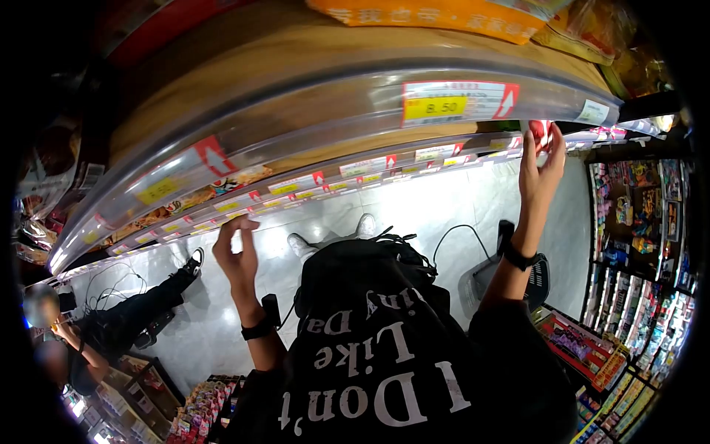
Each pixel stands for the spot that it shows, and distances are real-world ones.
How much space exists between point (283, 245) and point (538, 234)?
56.71 inches

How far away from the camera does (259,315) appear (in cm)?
37.2

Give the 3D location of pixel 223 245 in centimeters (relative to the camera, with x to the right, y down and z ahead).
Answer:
(-21.2, 3.2, 30.9)

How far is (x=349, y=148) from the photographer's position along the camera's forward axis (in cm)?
34.4

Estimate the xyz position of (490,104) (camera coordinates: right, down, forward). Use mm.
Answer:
(94, -85, 125)

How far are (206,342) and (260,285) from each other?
0.922 metres

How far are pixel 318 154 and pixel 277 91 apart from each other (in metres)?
0.247

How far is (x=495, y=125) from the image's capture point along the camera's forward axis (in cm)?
34.8

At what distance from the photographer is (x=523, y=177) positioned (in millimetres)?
277

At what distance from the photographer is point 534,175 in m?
0.261

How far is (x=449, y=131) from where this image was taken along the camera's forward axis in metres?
0.357

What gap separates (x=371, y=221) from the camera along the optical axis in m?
1.452

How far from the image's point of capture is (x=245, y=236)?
12.72 inches

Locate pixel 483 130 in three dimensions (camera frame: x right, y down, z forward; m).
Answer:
(0.236, -0.179, 0.355)

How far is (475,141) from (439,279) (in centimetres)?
135.1

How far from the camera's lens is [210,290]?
1421 millimetres

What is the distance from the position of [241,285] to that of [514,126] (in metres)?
0.556

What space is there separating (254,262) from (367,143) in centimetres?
26.8
